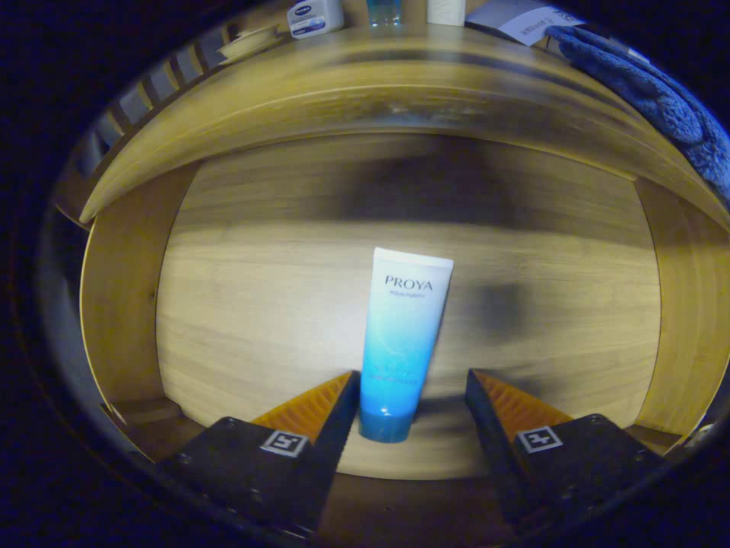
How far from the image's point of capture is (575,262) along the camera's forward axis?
13.0 centimetres

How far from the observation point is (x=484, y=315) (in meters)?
0.140

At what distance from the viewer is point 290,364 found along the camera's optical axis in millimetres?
162

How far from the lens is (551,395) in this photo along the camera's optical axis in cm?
12.1

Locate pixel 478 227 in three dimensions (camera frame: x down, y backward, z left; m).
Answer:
(-0.035, -0.146, -0.072)

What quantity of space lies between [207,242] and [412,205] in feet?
0.579

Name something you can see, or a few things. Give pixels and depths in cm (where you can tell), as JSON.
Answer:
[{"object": "open drawer", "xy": [121, 304]}, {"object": "wooden drawer", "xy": [242, 304], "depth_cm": 17.5}, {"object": "table", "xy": [393, 83]}, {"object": "white-to-blue tube", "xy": [402, 334]}]

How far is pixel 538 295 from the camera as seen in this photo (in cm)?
13.4

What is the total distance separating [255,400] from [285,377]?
0.044m

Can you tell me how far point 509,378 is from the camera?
0.131m

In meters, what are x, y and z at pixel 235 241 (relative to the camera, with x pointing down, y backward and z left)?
(-0.030, -0.181, 0.106)

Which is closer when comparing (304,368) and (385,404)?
(385,404)

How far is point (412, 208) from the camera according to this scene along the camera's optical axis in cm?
15.4

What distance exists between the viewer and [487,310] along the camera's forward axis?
14.0cm

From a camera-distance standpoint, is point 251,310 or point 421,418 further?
point 251,310

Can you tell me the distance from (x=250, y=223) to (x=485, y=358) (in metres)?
0.203

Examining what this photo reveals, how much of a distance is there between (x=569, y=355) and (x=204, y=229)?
1.047 feet
